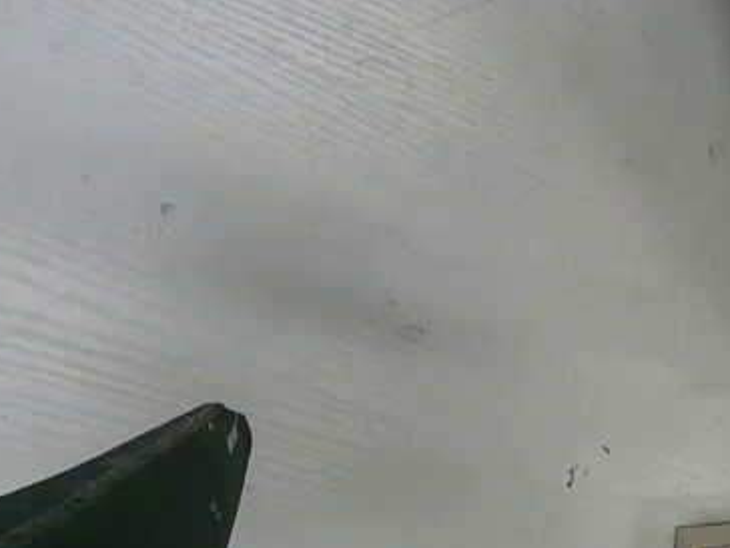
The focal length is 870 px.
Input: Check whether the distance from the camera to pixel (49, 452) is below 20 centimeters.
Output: no
